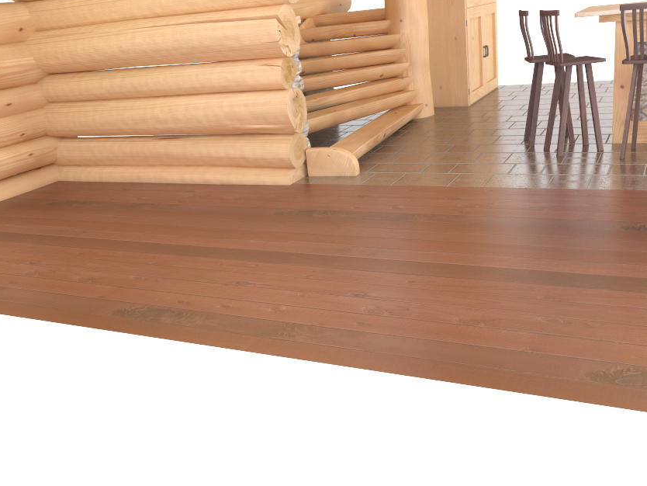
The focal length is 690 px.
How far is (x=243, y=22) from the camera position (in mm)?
6182

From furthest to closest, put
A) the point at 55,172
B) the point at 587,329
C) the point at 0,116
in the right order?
1. the point at 55,172
2. the point at 0,116
3. the point at 587,329

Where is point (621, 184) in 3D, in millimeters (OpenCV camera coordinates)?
(2349, -462, 5446)

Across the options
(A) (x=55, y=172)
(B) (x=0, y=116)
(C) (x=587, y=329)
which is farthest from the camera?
(A) (x=55, y=172)

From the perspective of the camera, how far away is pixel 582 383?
2.86 metres

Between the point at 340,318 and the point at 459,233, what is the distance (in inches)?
57.2

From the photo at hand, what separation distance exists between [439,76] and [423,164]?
3500 millimetres

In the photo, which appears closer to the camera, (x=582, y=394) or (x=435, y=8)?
(x=582, y=394)

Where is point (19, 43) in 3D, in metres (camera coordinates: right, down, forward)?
(-3.30, -2.16, 7.42)

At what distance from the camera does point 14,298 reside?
4483 mm

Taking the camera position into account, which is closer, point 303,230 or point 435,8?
point 303,230

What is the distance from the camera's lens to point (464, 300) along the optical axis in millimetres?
3740

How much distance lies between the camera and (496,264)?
4.17 m

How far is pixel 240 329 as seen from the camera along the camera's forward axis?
12.1 ft

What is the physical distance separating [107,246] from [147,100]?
7.60 ft

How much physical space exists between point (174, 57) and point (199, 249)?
255 cm

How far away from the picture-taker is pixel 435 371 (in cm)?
307

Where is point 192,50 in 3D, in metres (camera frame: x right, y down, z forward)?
(-1.24, -1.82, 6.52)

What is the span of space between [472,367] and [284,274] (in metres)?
1.63

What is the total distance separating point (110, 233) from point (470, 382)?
3.67 m

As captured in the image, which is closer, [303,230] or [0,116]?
[303,230]

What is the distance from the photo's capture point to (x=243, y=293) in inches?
163

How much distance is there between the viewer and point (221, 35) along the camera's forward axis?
6.29 m
